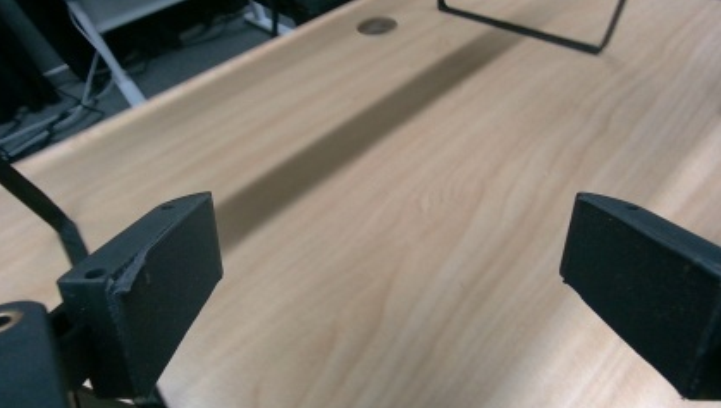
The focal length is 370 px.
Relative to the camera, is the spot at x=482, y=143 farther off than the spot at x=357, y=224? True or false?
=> true
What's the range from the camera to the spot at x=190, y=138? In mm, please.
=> roughly 306 millimetres
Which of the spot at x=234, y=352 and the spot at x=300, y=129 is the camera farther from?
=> the spot at x=300, y=129
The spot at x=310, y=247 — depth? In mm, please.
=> roughly 219 millimetres
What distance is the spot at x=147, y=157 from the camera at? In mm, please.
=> roughly 295 millimetres
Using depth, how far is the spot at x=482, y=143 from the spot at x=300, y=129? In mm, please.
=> roughly 138 millimetres
